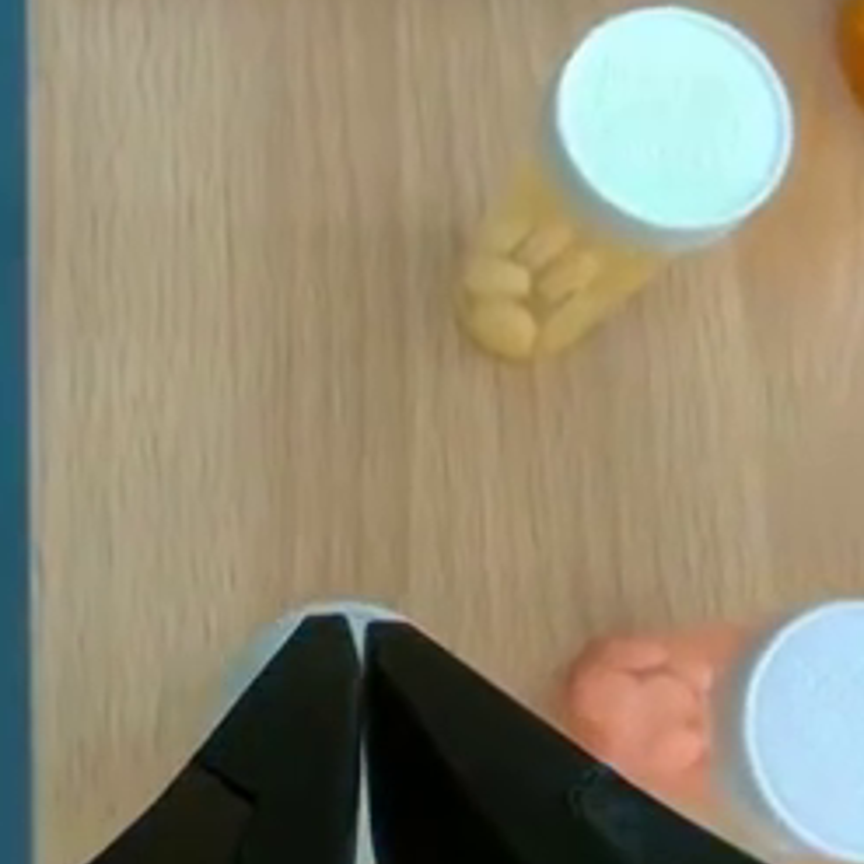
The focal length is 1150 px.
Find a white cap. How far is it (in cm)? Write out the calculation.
Location: (669, 99)
Opposite edges: (567, 60), (768, 194)
Size in pixels = sqrt((768 - 567)^2 + (194 - 60)^2) = 242 px
Real size: about 2.6 cm
Depth = focal length * real size / size in pixels = 1150 * 2.6 / 242 = 12.4 cm
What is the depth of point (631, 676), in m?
0.172
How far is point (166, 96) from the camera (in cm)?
18.7
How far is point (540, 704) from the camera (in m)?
0.175
